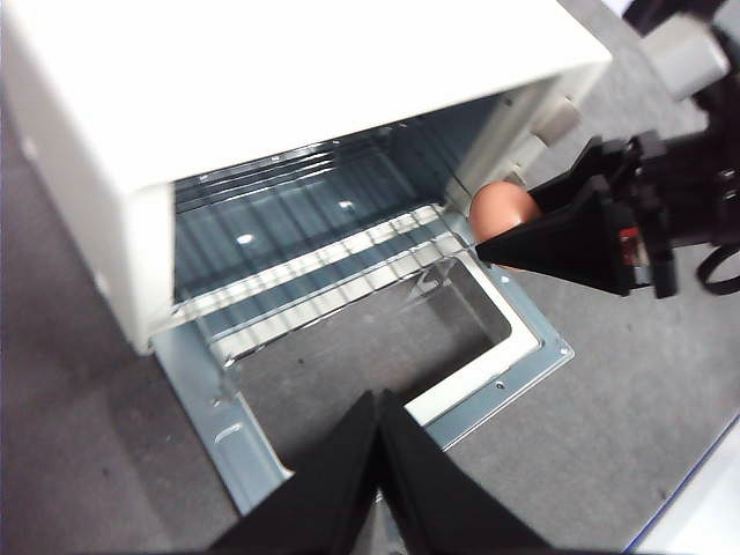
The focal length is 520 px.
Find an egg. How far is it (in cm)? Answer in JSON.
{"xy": [502, 205], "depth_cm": 33.7}
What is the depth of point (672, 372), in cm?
52.7
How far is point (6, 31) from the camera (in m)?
0.260
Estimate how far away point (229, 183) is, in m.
0.446
